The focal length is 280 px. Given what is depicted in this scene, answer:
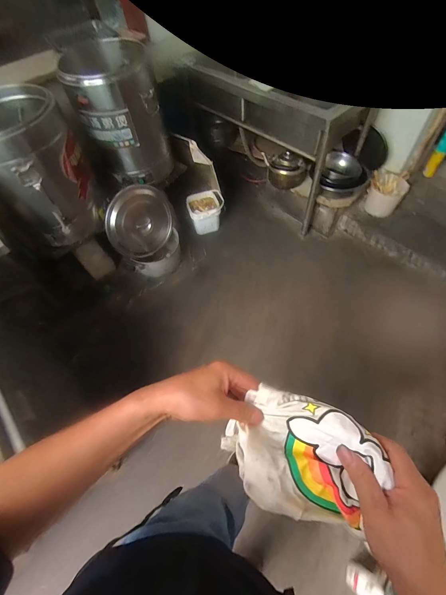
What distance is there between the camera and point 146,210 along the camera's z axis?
159.0cm

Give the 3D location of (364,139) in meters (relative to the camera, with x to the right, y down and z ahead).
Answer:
(0.837, -0.931, 1.628)

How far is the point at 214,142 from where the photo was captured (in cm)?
215.6

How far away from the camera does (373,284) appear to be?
1607 millimetres

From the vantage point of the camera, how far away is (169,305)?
173.3 centimetres

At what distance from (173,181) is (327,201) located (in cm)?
95.4

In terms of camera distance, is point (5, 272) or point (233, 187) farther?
point (233, 187)

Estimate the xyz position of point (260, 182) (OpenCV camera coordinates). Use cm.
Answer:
(28.3, -87.4, 209.3)

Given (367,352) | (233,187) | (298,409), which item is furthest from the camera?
(233,187)

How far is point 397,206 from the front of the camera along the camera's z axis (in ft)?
5.743

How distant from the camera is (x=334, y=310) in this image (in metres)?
1.534

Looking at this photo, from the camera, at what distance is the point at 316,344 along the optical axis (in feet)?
4.966

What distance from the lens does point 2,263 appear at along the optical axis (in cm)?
125.9

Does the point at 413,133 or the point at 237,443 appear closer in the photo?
the point at 237,443

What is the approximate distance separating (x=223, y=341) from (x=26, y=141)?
1218mm

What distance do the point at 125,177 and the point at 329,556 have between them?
6.428 feet

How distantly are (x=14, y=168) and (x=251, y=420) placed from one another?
50.05 inches

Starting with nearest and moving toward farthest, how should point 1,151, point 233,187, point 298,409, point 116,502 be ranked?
1. point 298,409
2. point 1,151
3. point 116,502
4. point 233,187

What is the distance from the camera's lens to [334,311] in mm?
1529

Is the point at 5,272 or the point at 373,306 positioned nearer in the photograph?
the point at 5,272

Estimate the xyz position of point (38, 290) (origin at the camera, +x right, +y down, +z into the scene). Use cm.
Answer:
(-105.4, -4.0, 157.3)

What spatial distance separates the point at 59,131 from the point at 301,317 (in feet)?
4.704

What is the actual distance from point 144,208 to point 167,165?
0.960 ft
